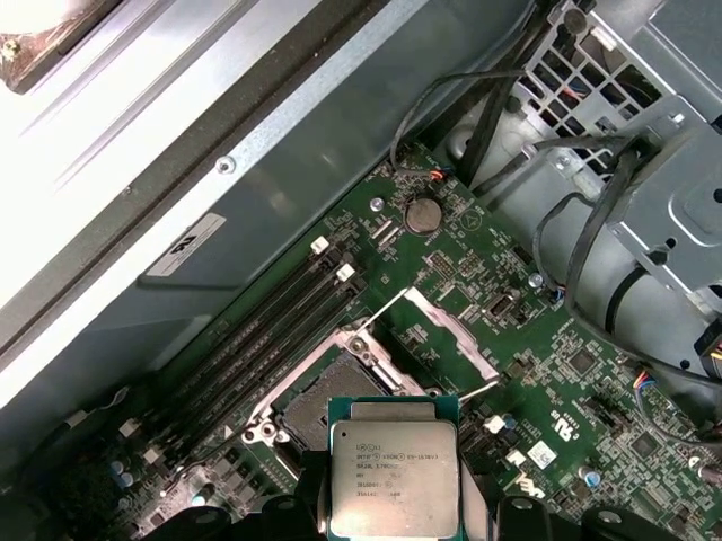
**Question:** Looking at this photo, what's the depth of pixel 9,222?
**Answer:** 29.1 cm

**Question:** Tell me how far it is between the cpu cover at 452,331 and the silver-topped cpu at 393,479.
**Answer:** 12.6 cm

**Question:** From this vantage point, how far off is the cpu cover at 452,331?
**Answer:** 25.6 cm

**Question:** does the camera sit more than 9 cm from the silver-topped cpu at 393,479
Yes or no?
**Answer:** Yes

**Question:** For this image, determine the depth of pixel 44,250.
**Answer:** 29.0 cm

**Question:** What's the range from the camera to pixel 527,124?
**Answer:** 27.6 cm

